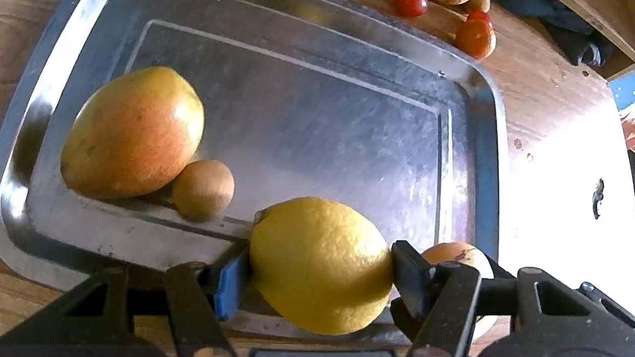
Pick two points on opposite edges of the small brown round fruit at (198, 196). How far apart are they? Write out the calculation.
Physical span ≈ 3.1 cm
Opposite edges: (184, 218), (221, 162)
Apparent span = √((221 - 184)² + (218 - 162)²) = 67 px
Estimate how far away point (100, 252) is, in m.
0.152
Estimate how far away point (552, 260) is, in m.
0.264
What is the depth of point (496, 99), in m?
0.264
